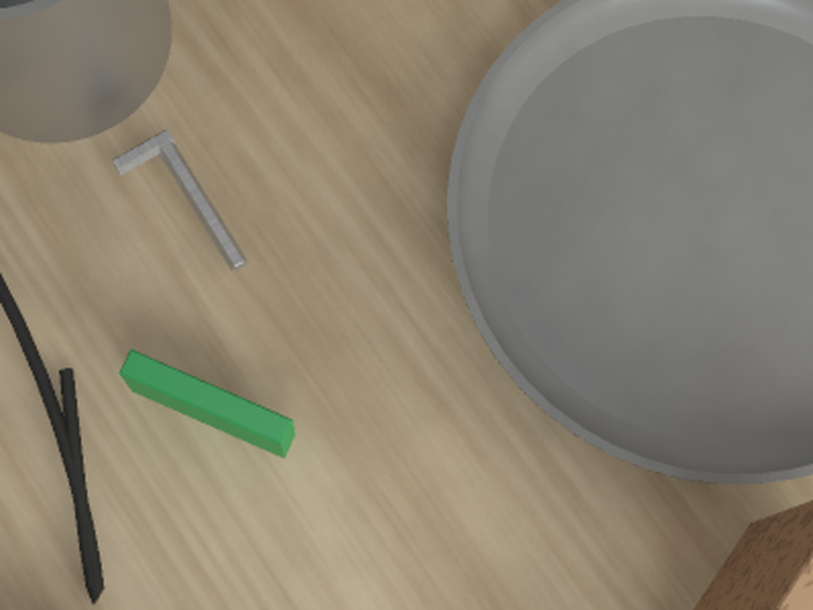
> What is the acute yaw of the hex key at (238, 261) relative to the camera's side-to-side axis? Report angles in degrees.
58
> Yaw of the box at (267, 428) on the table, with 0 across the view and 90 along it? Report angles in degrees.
23
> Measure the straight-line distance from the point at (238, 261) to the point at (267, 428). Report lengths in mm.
77
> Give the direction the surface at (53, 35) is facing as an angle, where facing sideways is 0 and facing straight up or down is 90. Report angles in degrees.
1
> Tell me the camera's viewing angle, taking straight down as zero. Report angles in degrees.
16
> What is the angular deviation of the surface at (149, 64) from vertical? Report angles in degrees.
1
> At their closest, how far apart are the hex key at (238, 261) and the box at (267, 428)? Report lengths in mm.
49
